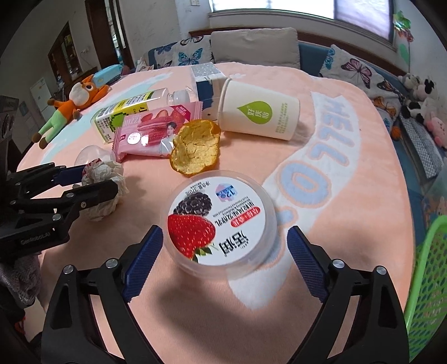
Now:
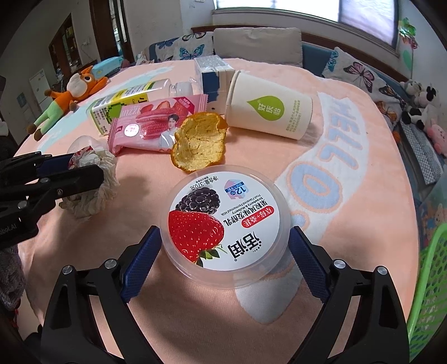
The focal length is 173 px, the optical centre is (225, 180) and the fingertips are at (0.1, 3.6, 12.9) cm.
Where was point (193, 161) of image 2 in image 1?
[190, 164]
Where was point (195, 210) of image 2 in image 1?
[190, 213]
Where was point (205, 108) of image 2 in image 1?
[200, 114]
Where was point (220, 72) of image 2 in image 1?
[213, 80]
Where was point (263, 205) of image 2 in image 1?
[250, 206]
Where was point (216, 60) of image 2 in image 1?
[210, 68]
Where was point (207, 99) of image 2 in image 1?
[202, 106]
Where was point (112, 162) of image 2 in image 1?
[121, 172]
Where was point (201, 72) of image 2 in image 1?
[195, 81]
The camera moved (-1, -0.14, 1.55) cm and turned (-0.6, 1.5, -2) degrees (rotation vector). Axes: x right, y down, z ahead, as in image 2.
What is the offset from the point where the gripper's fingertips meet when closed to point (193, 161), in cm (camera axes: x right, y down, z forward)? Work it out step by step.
In image 1: (190, 164)
Lens distortion: small
With the camera's turn undone = (190, 164) rotated by (0.6, -1.5, 2) degrees = (186, 161)
Parallax in x = 186 - 193 = -7 px, too small to triangulate
Depth ≈ 15.1 cm
Right of the camera = (x - centre x) * depth / focal length = (193 - 225) * 15.1 / 173 = -2.8 cm
Down from the camera = (y - centre y) * depth / focal length = (161 - 180) * 15.1 / 173 = -1.7 cm
From the fingertips = (right, down, depth) - fingertips = (-2.8, -1.7, 15.1) - (0.1, 3.6, 12.9) = (-2.9, -5.3, 2.2) cm
Is that point where the fingertips would close? no
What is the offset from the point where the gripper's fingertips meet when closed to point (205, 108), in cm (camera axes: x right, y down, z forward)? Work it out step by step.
In image 1: (200, 114)
Lens distortion: small
With the camera's turn undone = (200, 114) rotated by (0.6, -1.5, 2) degrees = (198, 111)
Parallax in x = 198 - 205 = -7 px, too small to triangulate
Depth ≈ 18.4 cm
Right of the camera ≈ -2.3 cm
Down from the camera ≈ -8.3 cm
From the fingertips = (right, down, depth) - fingertips = (-2.3, -8.3, 18.4) - (0.1, 3.6, 12.9) = (-2.4, -11.9, 5.5) cm
Is that point where the fingertips would close? no
